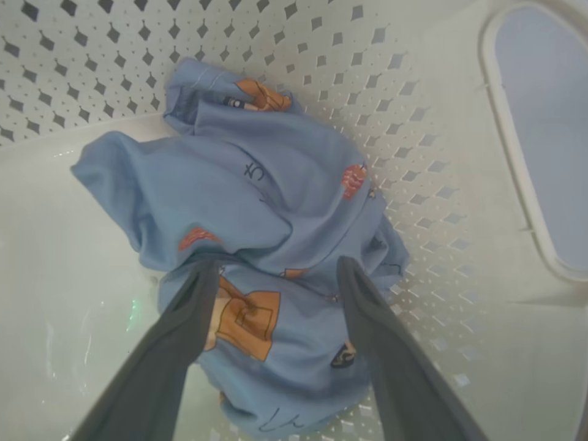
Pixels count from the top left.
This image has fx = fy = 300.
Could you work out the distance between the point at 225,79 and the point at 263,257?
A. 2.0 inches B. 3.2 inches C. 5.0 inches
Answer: B. 3.2 inches
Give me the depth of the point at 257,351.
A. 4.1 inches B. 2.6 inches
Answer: A. 4.1 inches
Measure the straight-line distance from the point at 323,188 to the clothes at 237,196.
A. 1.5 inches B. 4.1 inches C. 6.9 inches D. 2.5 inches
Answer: A. 1.5 inches
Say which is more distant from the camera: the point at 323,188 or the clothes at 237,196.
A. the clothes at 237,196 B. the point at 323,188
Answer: B. the point at 323,188
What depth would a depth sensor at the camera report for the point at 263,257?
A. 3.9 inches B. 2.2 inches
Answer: A. 3.9 inches
